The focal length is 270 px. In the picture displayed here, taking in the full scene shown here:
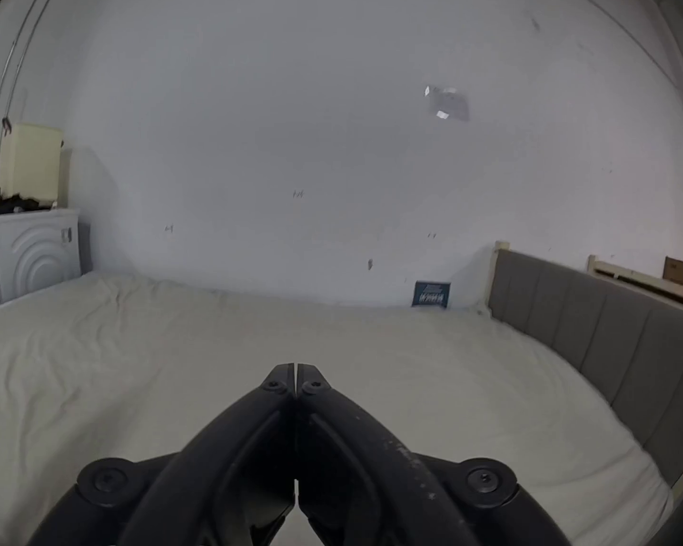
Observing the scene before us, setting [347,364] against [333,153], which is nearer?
[347,364]

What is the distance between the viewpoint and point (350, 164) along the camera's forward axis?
1.10 meters

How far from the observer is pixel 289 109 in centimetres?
103.2

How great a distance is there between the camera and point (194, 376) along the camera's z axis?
520 millimetres

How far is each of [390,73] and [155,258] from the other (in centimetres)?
147.7

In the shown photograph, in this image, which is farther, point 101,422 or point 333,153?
point 333,153

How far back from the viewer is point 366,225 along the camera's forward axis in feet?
3.82

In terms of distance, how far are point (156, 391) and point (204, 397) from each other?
0.347ft

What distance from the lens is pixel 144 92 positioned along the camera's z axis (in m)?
0.94

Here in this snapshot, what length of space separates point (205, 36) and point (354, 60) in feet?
2.60

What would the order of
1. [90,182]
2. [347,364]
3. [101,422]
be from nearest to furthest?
[101,422] → [347,364] → [90,182]

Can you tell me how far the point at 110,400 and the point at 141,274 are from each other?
97.1cm

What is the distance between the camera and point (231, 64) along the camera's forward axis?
954mm

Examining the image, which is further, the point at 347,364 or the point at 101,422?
the point at 347,364

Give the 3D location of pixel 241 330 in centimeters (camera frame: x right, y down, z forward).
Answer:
(-30.5, 18.3, 78.8)

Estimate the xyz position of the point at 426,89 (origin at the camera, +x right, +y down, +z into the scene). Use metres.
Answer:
(0.429, -0.836, 1.039)

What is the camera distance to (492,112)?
42.11 inches

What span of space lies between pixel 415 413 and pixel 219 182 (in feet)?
3.78

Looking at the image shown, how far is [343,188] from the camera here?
1125mm

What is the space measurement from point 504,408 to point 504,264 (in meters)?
0.73

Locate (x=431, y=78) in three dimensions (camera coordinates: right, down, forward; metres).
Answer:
(0.468, -0.900, 1.027)

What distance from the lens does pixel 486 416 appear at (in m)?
0.49

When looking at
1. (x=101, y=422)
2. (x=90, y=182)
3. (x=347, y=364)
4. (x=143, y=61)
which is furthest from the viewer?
(x=90, y=182)
